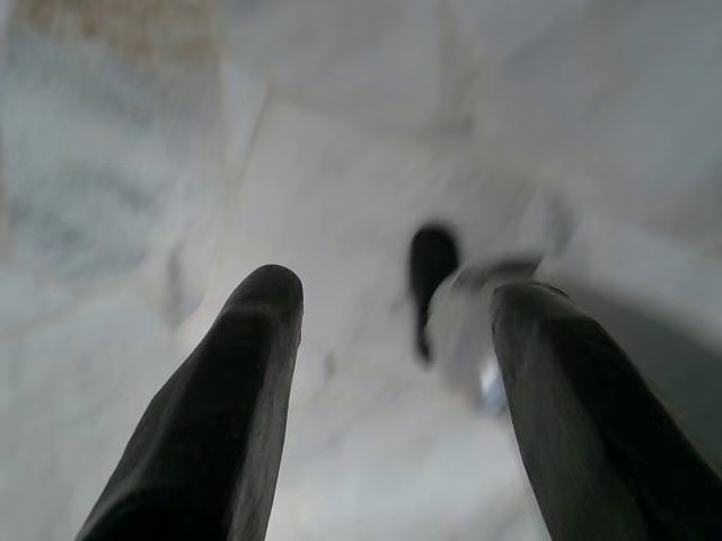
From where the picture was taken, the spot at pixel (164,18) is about 61.1 centimeters away.
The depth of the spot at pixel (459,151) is 61.7 centimeters.
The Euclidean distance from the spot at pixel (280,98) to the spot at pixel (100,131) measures 25.3 centimeters.
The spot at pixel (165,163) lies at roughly 62.9 centimeters from the camera.
